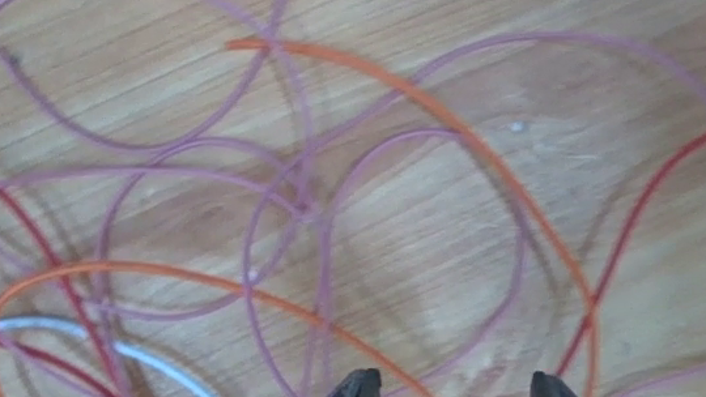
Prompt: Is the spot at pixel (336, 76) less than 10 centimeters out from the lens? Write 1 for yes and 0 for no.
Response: 0

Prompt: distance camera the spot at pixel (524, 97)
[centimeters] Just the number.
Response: 19

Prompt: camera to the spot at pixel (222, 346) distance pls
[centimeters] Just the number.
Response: 19

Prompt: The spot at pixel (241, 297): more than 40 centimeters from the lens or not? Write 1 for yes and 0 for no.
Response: 0

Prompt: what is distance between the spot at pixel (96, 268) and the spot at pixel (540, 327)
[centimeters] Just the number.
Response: 10

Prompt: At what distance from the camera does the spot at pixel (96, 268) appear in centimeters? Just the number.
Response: 17

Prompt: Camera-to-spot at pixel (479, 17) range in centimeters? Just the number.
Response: 19

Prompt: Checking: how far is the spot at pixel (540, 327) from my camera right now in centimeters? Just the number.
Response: 20

